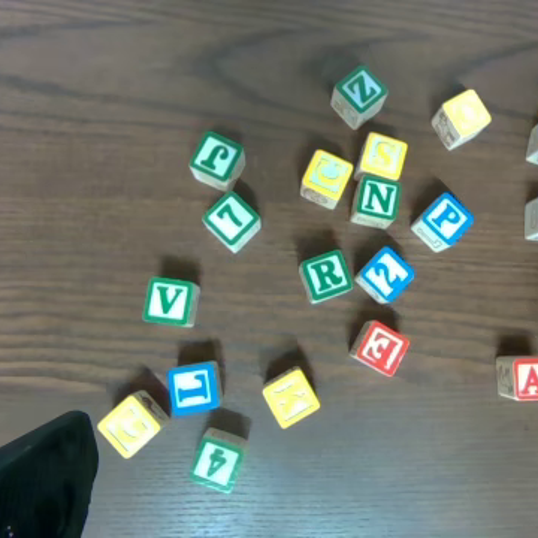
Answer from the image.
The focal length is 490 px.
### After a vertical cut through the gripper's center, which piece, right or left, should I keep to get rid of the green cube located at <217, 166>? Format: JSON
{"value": "right"}

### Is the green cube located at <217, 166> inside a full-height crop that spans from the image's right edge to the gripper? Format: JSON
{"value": "no"}

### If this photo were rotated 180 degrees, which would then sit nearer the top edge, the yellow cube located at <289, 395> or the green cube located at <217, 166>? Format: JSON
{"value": "the yellow cube"}

